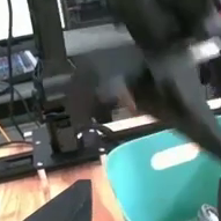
Query: Give me the range from the camera to the surface at (85, 171). Measure in metres.
Result: About 0.607 m from the camera.
Query: Give me the range from the camera to the surface at (184, 200). Measure in metres.
Result: About 0.417 m from the camera.
Query: Give me the range from the camera to the surface at (77, 160). Measure in metres.
Result: About 0.626 m from the camera.
Query: Give me the range from the camera to the surface at (163, 177). Measure in metres.
Result: About 0.402 m from the camera.
Query: Give me the range from the camera to the surface at (5, 213). Measure in metres.
Result: About 0.524 m from the camera.
